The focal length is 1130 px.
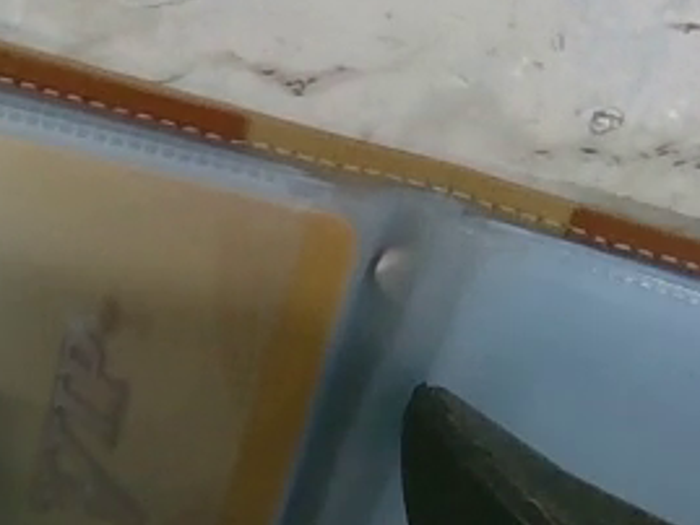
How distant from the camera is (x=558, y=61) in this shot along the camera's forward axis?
0.146 meters

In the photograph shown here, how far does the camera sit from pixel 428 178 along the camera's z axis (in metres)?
0.150

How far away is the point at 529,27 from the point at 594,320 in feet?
0.132

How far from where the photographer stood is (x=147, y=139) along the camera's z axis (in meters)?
0.145

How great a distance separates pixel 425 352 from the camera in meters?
0.157

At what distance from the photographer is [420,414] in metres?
0.141

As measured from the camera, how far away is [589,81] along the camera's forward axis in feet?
0.484

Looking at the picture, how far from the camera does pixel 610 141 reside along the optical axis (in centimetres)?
15.0

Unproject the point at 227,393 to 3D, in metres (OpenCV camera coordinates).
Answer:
(-0.017, 0.018, 0.156)

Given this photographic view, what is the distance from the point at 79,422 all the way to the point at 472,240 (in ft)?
0.196

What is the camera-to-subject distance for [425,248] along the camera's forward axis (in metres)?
0.152

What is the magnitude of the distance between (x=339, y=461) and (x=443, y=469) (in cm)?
3.6

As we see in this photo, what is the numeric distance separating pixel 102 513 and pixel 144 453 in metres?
0.012

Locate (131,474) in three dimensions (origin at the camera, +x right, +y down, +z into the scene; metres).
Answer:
(-0.031, 0.030, 0.159)

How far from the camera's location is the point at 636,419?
0.161m

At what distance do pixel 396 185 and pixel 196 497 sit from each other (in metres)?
0.053

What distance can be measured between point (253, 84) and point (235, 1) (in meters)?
0.011

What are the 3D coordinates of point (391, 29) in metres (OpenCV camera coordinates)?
(0.005, -0.029, 0.144)
